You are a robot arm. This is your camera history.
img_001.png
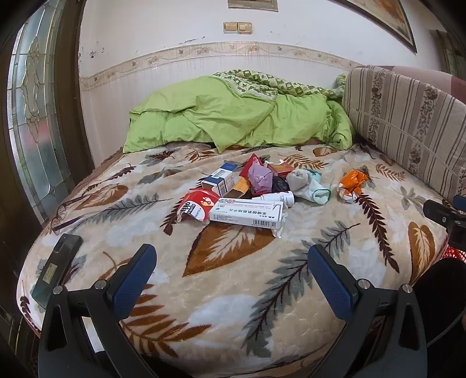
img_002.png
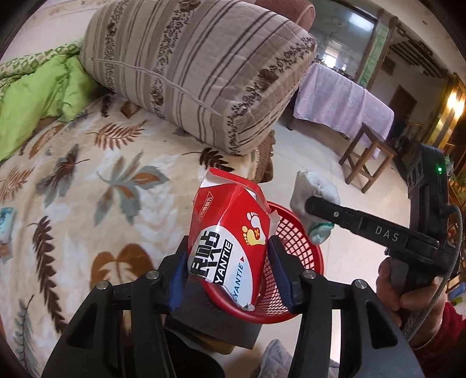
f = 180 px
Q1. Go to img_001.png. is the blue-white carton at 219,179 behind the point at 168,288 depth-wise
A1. yes

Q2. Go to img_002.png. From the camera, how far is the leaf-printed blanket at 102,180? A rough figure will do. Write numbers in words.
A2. two hundred seventy-two millimetres

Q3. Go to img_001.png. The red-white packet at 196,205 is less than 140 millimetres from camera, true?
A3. no

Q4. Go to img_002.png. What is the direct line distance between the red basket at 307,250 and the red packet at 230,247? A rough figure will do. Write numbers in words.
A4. two hundred fifty-six millimetres

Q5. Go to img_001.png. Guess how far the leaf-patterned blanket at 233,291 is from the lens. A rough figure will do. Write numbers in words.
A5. one hundred eighty-two millimetres

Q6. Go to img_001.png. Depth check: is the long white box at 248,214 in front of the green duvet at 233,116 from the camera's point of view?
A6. yes

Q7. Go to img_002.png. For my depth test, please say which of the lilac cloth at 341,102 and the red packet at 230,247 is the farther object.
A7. the lilac cloth

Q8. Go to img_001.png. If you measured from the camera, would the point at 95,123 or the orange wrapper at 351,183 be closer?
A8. the orange wrapper at 351,183

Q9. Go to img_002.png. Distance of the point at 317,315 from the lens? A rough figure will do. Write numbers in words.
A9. forty-eight millimetres

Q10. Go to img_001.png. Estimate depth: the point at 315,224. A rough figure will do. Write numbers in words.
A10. two hundred seventy-five millimetres

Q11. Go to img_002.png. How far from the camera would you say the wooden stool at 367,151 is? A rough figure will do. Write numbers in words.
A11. one thousand one hundred millimetres

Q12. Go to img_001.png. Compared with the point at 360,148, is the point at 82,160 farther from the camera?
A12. yes

